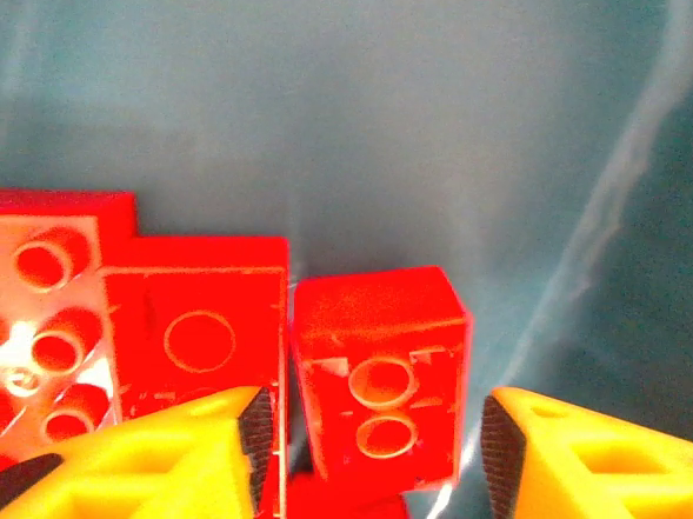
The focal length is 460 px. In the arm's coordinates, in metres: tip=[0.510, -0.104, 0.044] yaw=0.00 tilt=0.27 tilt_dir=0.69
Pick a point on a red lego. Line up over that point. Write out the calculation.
Red lego: at (377, 366)
Spot straight below the gripper: (374, 403)
Error right in the picture ~ 0.001 m
Error up in the picture ~ 0.008 m
Picture right, in the arm's axes = (cos(yaw), sin(yaw)) = (cos(0.00), sin(0.00)) = (1.000, 0.000)
Picture up, in the arm's axes = (-sin(yaw), cos(yaw)) = (0.000, 1.000)
Move = error right * picture right + error up * picture up = 0.001 * (1.000, 0.000) + 0.008 * (0.000, 1.000) = (0.001, 0.008) m
New position = tip + move = (0.510, -0.104) + (0.001, 0.008) = (0.511, -0.096) m
Distance to move = sqrt(0.001**2 + 0.008**2) = 0.008 m
Already lined up (within 0.02 m)? 0.008 < 0.02, so yes
